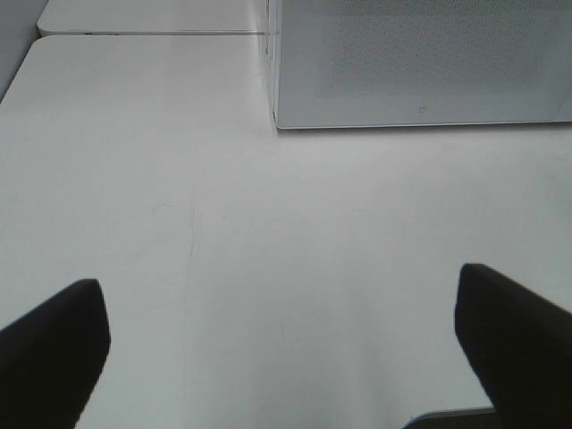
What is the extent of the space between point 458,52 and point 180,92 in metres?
0.342

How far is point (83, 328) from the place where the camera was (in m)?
0.107

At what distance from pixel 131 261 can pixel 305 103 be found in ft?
0.804

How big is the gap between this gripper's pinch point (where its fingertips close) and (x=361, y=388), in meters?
0.260

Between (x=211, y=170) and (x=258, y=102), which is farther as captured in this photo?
(x=258, y=102)

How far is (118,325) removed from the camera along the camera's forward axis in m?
0.373

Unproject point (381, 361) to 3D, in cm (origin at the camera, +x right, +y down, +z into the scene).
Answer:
(7.8, 13.5, 35.9)

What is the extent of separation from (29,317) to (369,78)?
0.436m

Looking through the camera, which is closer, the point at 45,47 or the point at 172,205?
the point at 172,205

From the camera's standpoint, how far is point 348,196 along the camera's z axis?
0.473m

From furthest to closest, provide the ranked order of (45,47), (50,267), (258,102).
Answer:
(45,47), (258,102), (50,267)

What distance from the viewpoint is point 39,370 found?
0.090 meters

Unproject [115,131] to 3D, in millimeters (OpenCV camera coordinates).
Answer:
(-202, -76, 531)

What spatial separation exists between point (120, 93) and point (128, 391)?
38.4 centimetres

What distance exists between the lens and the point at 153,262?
1.358 ft

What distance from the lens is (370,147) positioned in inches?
20.62

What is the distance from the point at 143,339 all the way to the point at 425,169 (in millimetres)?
342

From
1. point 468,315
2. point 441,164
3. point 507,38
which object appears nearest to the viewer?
point 468,315

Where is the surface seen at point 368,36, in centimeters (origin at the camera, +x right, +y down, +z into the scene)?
(8.4, -15.8, 44.0)

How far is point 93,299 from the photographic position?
0.113 m

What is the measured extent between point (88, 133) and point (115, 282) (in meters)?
0.216

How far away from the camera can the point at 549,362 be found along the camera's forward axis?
85 millimetres

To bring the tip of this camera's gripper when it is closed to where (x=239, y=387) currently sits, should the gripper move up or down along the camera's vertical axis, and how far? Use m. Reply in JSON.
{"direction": "down", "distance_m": 0.117}

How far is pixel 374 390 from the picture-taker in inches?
13.56

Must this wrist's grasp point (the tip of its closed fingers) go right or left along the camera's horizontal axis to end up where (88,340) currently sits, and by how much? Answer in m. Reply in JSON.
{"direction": "left", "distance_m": 0.048}

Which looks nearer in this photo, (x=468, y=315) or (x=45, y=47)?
(x=468, y=315)

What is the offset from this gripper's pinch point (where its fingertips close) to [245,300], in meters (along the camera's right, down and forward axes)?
(-0.034, 0.062, 0.270)
